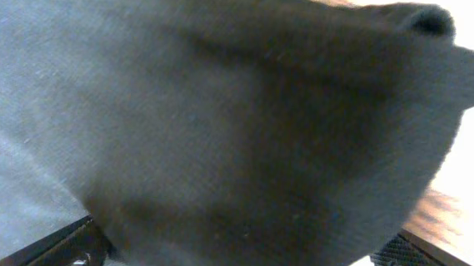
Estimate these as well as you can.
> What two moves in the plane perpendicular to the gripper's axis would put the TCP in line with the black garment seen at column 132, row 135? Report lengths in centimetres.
left 3.5 / up 3.1
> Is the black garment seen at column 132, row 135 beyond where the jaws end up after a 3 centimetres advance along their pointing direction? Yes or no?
No.
